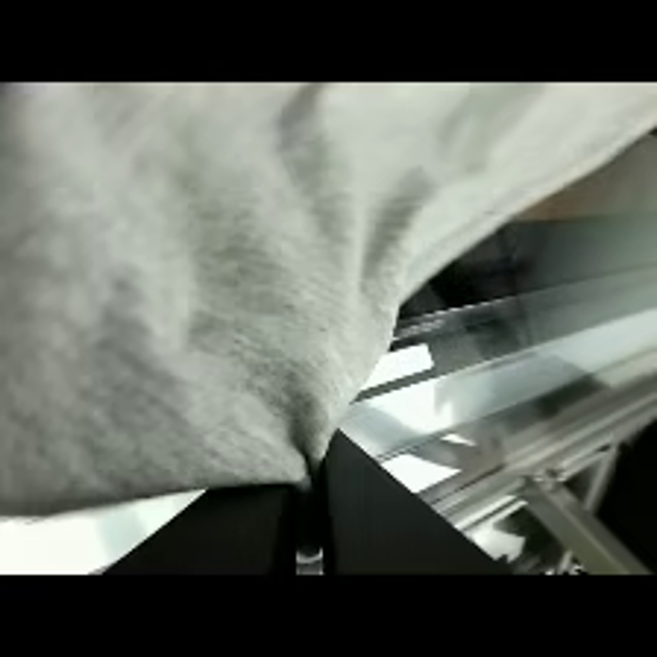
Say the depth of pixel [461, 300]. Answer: 347 mm
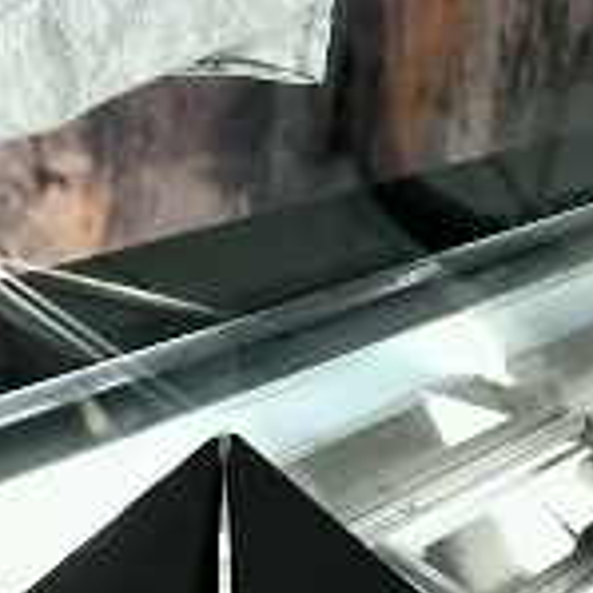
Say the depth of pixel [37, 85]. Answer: 296 mm
